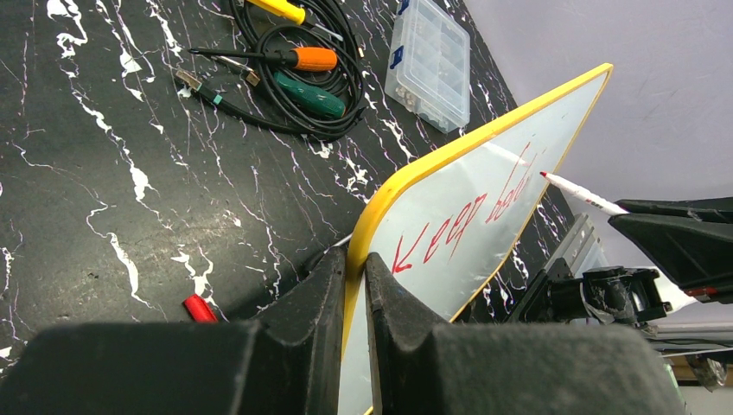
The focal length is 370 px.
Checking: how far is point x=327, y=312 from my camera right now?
Approximately 8.6 cm.
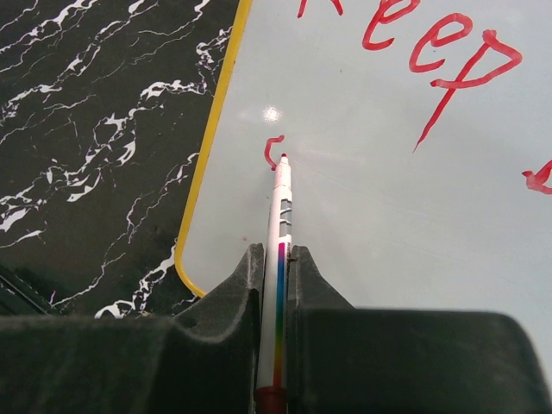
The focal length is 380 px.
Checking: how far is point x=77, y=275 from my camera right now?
Approximately 31.1 cm.
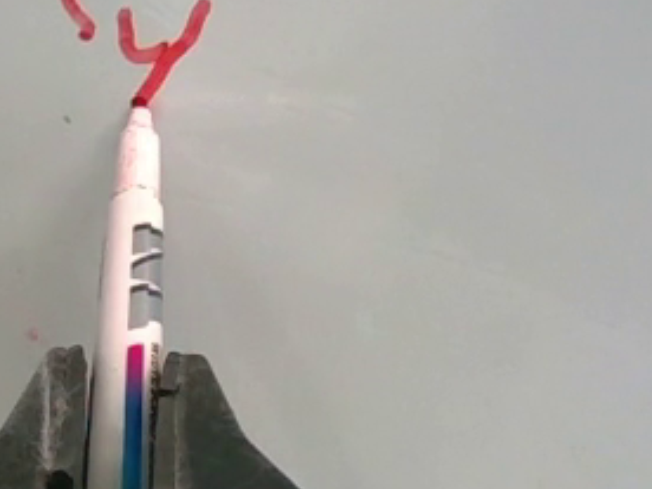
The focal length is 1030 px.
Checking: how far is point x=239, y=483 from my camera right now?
Approximately 9.2 cm.
